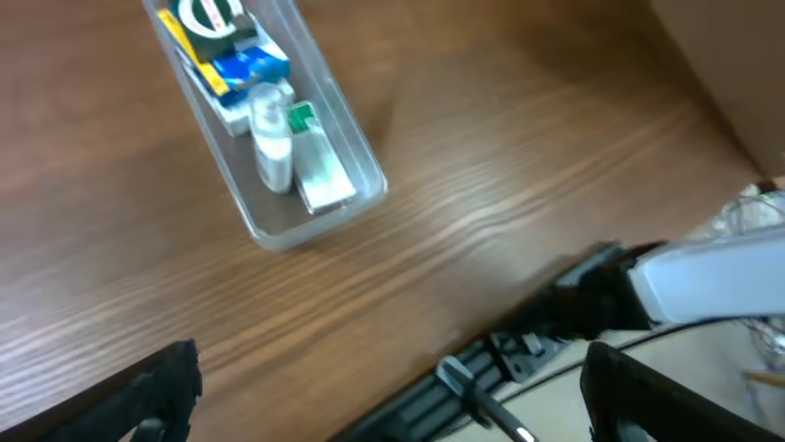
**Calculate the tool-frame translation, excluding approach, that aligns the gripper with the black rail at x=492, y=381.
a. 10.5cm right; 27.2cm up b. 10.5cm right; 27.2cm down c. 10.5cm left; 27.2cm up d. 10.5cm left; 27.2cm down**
b

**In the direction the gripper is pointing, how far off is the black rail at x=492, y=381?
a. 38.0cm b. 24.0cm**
b

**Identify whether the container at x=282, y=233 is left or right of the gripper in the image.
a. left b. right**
a

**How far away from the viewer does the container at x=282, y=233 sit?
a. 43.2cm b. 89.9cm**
a

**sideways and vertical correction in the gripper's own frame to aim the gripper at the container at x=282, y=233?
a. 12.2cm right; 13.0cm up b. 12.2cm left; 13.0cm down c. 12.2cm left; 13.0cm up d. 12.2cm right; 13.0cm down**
b

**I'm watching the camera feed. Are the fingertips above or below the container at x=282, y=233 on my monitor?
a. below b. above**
a

